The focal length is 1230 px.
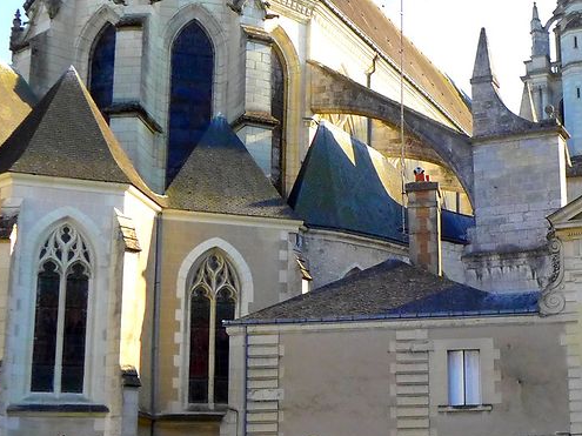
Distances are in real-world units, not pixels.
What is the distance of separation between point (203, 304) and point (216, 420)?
231cm

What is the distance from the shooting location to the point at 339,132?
30801mm

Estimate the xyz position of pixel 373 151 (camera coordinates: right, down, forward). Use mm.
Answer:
(2103, -1715, 31404)

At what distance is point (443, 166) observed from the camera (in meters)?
28.9

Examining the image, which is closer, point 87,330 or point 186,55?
point 87,330

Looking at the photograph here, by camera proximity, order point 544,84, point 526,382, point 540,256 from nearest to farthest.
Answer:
point 526,382 < point 540,256 < point 544,84

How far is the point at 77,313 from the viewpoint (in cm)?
2193

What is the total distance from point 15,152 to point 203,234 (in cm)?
426

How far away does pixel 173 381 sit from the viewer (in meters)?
24.0

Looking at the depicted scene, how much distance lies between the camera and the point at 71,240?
873 inches

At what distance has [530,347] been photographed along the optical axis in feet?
66.0

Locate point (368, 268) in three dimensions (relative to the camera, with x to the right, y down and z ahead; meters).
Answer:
(1.55, 1.01, 24.65)

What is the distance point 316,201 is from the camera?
89.3 feet

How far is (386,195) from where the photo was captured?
29384 mm

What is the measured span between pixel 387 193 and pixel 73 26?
865 centimetres

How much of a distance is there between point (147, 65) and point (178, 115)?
1426mm

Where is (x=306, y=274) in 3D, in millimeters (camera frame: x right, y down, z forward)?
(309, 1145, 24992)

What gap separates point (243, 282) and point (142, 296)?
7.92ft

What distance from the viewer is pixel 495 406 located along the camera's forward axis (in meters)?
20.0

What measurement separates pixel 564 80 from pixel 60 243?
34.0 metres

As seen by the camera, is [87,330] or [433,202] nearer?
[87,330]

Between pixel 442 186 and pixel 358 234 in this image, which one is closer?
pixel 358 234

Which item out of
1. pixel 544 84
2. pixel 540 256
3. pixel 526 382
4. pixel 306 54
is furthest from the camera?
pixel 544 84
